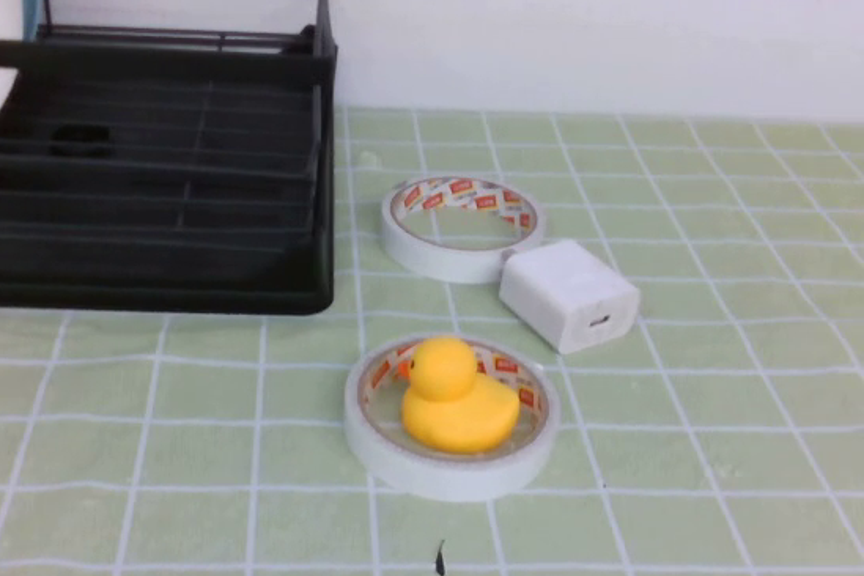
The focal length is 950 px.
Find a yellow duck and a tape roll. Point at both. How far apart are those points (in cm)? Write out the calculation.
Yellow duck: pixel (460, 411), depth ~ 40.8 cm
Tape roll: pixel (425, 257), depth ~ 51.8 cm
Gap across the image ~ 8.3 cm
Depth gap = 51.8 - 40.8 = 11.0 cm
Straight-line distance = sqrt(gap across the image**2 + depth gap**2) = sqrt(8.3**2 + 11.0**2) = 13.8 cm
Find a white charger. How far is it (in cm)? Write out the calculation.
Location: (561, 290)
Edges: (514, 253), (618, 336)
Size in the image = sqrt((618 - 514)**2 + (336 - 253)**2) = 133 px
Real size ~ 6.7 cm
Distance = focal length * real size / size in the image = 950 * 6.7 / 133 = 47.9 cm
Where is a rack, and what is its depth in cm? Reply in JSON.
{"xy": [148, 172], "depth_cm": 51.7}
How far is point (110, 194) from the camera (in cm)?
51.1
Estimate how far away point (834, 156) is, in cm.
66.0
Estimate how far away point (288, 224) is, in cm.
49.7
